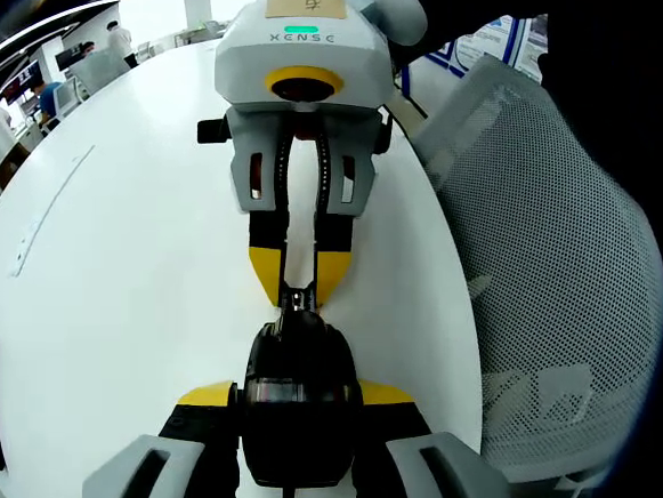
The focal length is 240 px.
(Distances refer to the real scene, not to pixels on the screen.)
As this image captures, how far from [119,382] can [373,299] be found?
0.22 metres

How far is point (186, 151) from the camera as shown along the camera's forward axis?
265 mm

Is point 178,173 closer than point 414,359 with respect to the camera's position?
No

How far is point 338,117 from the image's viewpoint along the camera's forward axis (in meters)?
0.12

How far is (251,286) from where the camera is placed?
0.18 meters

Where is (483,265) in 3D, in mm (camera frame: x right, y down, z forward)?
(164, 15, 225)

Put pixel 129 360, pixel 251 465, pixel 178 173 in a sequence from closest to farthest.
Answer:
1. pixel 251 465
2. pixel 129 360
3. pixel 178 173

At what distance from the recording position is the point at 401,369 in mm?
160

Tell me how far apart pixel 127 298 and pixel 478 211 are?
0.37 meters

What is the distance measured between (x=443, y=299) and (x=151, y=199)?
31.9 centimetres

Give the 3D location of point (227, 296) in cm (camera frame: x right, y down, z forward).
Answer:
(-8.0, 3.6, 17.2)

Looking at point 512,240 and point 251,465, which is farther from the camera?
point 512,240

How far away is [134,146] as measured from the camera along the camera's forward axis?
272 millimetres

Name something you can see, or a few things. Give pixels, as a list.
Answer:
- mesh chair (548,320)

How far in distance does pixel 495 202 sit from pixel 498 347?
0.15 m

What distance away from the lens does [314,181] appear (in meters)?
0.25

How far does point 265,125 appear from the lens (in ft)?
0.40

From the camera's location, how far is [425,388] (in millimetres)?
154
